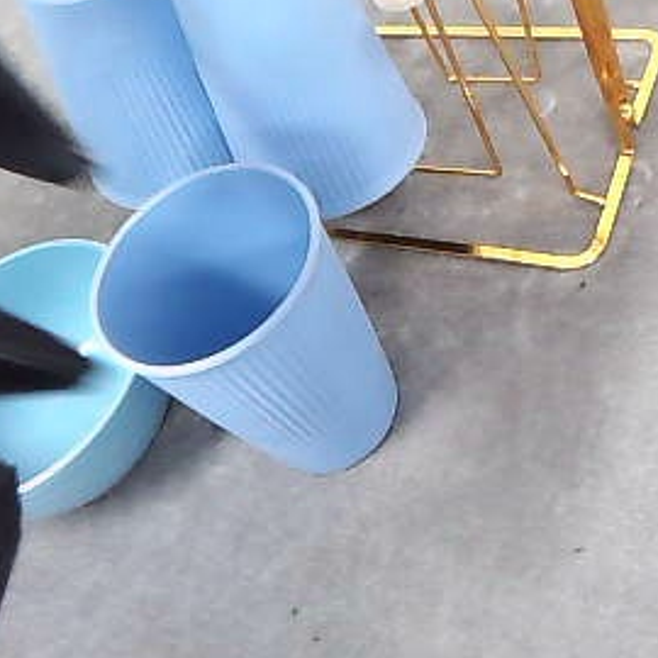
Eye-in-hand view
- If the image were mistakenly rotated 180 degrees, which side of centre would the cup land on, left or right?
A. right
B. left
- A.
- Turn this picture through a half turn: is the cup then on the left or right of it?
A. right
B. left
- A.
